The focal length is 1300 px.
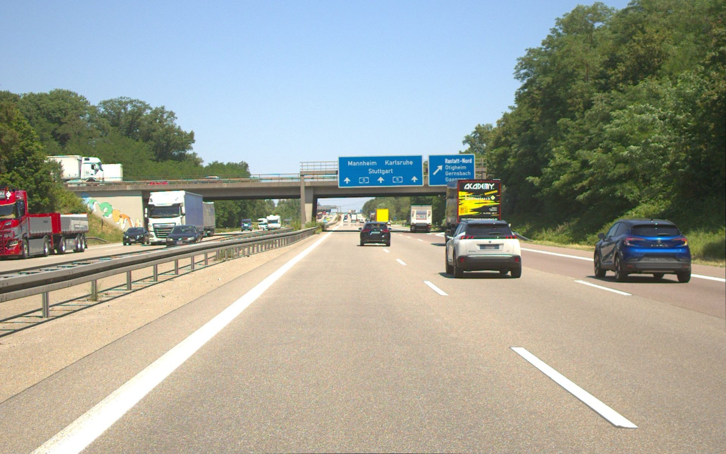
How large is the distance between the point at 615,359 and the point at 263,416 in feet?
19.0

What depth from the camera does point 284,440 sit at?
9.04 meters

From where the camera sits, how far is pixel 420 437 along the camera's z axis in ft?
30.4

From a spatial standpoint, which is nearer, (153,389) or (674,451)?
(674,451)

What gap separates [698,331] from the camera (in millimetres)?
18366

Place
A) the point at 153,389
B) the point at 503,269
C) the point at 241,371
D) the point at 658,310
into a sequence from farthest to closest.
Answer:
the point at 503,269 → the point at 658,310 → the point at 241,371 → the point at 153,389

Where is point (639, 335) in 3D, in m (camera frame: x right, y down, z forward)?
(3.86, 1.55, 17.91)

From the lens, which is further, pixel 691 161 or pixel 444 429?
pixel 691 161

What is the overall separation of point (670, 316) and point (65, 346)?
10.2 m

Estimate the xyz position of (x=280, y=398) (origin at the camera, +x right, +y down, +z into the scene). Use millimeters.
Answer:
(-692, 1523, 11250)

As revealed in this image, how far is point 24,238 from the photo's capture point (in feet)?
215

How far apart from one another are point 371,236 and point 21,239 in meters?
19.5

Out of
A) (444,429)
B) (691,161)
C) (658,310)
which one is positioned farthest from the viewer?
(691,161)

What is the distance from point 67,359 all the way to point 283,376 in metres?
2.87

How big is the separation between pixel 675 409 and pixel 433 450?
292cm

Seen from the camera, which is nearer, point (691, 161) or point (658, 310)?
point (658, 310)

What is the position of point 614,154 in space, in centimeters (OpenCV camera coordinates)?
(1568, -416, 7996)

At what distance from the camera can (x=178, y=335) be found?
56.5ft

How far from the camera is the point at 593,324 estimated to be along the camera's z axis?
778 inches

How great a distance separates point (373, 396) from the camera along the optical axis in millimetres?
11362

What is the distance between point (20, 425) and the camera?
9784mm

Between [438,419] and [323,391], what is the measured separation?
6.15 feet

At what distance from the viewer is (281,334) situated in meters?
17.6
